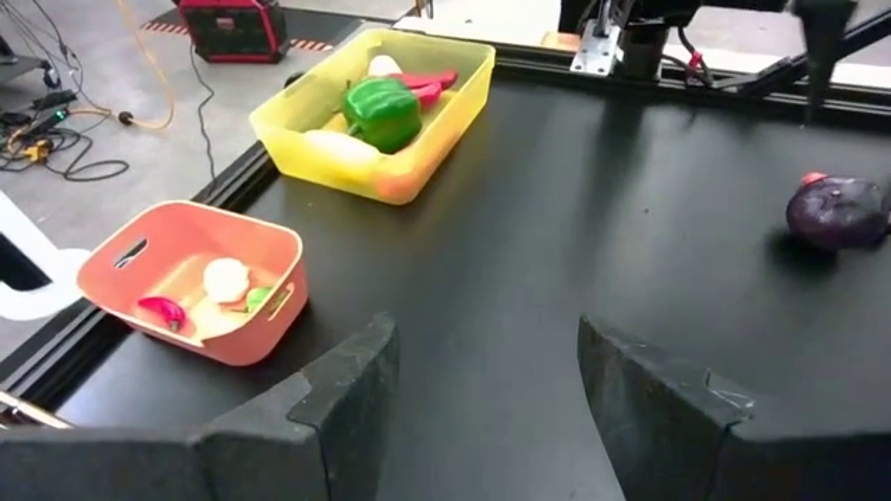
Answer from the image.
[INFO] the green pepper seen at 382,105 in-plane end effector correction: 8 centimetres to the left / 4 centimetres up
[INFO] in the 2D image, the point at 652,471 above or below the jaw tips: below
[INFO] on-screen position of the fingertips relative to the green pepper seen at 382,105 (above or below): below
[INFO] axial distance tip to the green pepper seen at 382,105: 39 centimetres
